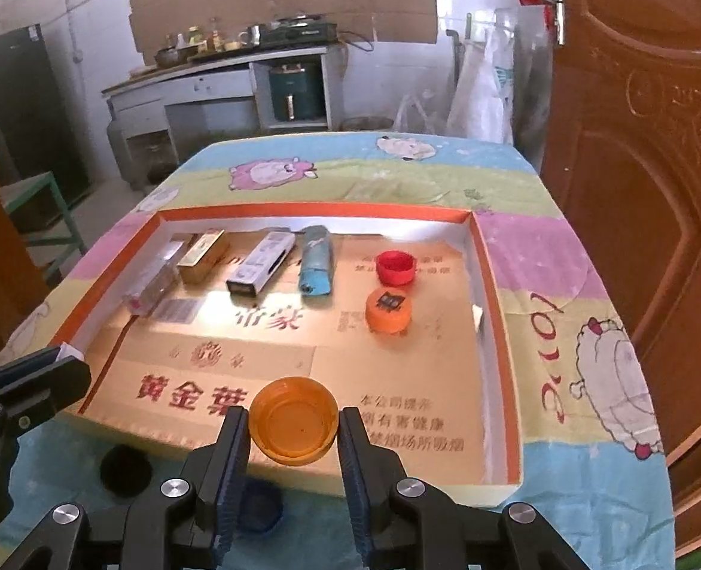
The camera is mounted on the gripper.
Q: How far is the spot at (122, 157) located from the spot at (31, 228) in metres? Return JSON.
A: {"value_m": 0.86}
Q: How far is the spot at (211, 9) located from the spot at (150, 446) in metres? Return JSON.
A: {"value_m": 2.33}
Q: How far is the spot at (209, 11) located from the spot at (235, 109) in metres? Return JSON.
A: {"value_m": 0.70}
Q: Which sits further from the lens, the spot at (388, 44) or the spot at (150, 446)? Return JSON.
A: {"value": "spot at (388, 44)"}
